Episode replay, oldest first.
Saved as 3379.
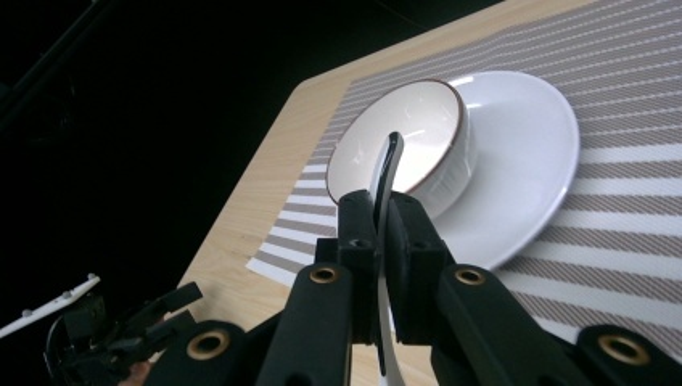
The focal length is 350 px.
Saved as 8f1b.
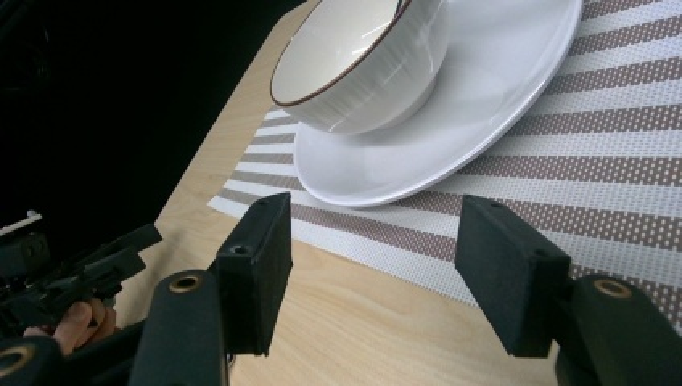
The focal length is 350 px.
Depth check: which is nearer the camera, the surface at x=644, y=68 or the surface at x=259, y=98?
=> surface at x=644, y=68
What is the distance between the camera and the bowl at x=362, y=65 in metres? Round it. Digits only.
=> 0.16
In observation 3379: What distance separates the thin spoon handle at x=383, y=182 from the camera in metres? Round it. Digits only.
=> 0.10
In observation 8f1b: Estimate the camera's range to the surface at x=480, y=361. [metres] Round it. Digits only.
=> 0.13
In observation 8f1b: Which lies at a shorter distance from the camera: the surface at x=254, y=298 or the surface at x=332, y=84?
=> surface at x=254, y=298
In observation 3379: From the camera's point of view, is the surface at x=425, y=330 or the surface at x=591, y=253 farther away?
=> surface at x=591, y=253
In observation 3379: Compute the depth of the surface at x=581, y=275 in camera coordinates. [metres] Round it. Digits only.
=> 0.19
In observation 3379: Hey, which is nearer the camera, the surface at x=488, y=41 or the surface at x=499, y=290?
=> surface at x=499, y=290
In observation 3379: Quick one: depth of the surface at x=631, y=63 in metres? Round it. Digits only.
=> 0.23
